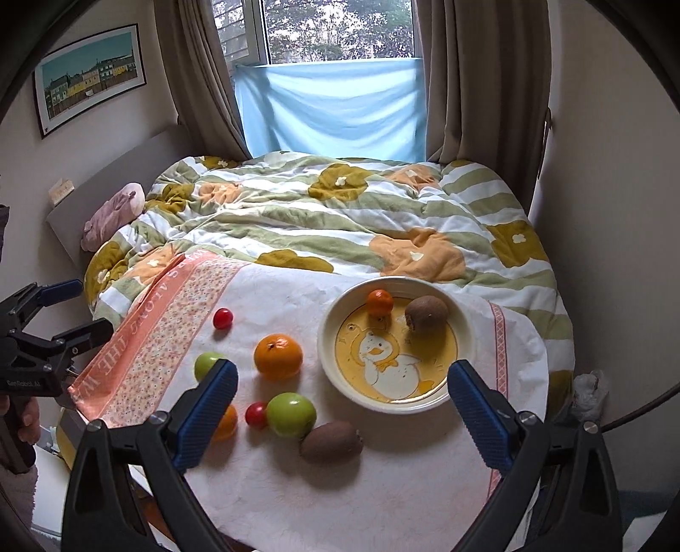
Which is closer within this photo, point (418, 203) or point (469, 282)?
point (469, 282)

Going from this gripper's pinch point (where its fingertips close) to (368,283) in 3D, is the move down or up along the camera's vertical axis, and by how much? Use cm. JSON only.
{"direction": "up", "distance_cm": 4.5}

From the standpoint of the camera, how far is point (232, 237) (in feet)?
2.90

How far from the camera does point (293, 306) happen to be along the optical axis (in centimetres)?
39.6

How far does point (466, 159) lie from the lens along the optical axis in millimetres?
971

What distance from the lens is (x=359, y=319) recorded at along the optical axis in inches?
14.33

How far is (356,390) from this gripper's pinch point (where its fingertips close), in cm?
18.1

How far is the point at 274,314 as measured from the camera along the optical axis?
39.0 cm

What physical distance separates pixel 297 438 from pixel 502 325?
1.046ft

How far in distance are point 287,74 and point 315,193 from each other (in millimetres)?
906

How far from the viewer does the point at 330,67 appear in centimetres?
104.3

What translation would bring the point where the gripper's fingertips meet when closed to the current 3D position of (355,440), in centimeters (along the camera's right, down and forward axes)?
(1.4, 11.6, 10.3)

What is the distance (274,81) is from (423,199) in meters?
1.18

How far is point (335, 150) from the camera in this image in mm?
1398

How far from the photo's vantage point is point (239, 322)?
384 mm

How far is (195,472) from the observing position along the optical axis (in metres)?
0.23

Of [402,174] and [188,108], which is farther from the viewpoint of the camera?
[188,108]

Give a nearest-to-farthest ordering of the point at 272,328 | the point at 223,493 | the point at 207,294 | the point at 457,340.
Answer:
1. the point at 223,493
2. the point at 457,340
3. the point at 272,328
4. the point at 207,294

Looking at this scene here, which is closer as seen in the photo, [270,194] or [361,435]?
[361,435]

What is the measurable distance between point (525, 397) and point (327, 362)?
26.1 cm

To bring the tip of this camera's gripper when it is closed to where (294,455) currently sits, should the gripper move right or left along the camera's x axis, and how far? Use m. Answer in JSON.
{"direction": "left", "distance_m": 0.053}

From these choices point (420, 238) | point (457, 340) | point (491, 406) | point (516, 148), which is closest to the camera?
point (491, 406)

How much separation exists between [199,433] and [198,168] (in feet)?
5.05

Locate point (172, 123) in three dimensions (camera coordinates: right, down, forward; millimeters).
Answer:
(-1127, -1115, 1202)

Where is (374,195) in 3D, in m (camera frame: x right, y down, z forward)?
(0.116, -0.322, 0.847)

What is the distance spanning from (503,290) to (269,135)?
61.92 inches

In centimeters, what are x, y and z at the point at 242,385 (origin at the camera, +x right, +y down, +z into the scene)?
(-13.1, 12.7, 31.2)
